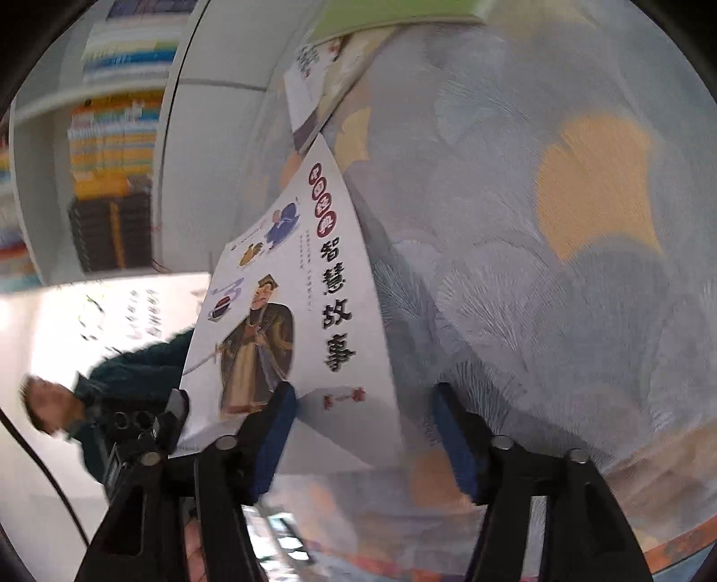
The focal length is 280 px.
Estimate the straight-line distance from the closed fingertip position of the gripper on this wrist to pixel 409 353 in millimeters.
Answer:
29

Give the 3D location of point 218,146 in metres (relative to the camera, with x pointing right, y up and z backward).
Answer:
(-0.274, 0.317, -0.411)

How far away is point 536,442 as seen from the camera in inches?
3.38

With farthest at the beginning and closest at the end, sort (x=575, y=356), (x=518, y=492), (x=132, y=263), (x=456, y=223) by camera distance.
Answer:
(x=132, y=263)
(x=456, y=223)
(x=575, y=356)
(x=518, y=492)

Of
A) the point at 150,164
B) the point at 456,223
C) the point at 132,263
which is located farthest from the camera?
the point at 132,263

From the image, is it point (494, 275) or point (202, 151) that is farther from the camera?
point (202, 151)

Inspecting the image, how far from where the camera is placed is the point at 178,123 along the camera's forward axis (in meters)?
0.32

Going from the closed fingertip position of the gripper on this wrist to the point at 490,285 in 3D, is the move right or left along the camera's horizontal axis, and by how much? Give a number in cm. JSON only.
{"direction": "right", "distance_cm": 5.0}

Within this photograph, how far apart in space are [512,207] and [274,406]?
4.59 inches

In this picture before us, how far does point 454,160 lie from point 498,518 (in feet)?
0.40

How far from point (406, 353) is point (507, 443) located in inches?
2.88

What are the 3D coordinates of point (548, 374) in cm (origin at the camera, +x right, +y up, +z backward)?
(7.0, -2.4, -8.2)

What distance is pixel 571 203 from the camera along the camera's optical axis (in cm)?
6.4

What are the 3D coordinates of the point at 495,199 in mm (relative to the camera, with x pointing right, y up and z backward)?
(51, 40, -87)

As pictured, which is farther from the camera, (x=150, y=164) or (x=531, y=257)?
(x=150, y=164)

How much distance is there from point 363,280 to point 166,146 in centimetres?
50.6

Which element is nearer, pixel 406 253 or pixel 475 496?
pixel 475 496

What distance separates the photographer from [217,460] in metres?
0.07

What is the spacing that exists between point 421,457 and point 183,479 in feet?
0.41

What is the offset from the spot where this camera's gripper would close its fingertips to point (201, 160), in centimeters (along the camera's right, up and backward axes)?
(-31.2, 32.9, -28.7)

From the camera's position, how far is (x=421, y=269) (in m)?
0.12

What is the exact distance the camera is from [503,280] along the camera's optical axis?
92mm

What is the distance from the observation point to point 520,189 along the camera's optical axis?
0.255 ft

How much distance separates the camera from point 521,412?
3.60 inches

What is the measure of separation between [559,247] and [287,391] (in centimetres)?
11.8

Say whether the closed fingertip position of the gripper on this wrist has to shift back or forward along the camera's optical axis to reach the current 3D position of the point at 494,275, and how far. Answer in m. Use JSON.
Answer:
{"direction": "back", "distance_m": 0.034}

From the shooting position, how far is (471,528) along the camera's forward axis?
110mm
